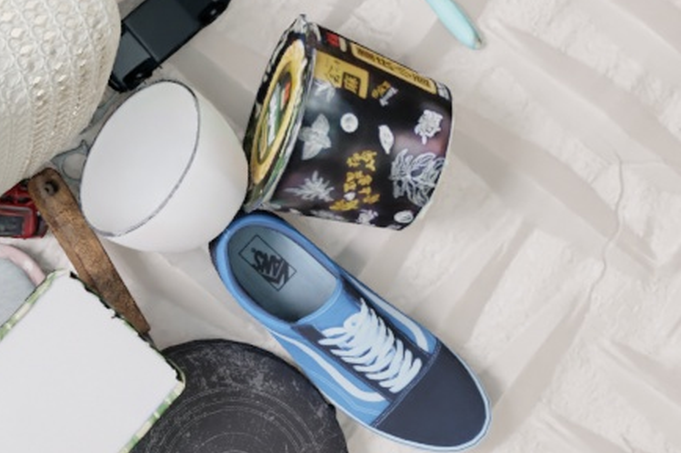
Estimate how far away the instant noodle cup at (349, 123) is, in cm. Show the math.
Edge pixels: (312, 21), (313, 217)
Physical size: about 13.1 cm
Size in the image = sqrt((313 - 312)^2 + (217 - 21)^2) = 196 px
Focal length: about 1440 px
Distance from the camera = focal length * physical size / size in the image = 1440 * 13.1 / 196 = 96.2 cm
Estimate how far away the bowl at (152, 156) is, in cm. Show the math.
Edge pixels: (162, 79), (162, 254)
Physical size: about 11.6 cm
Size in the image = 254 - 79 = 175 px
Distance from the camera = focal length * physical size / size in the image = 1440 * 11.6 / 175 = 95.5 cm
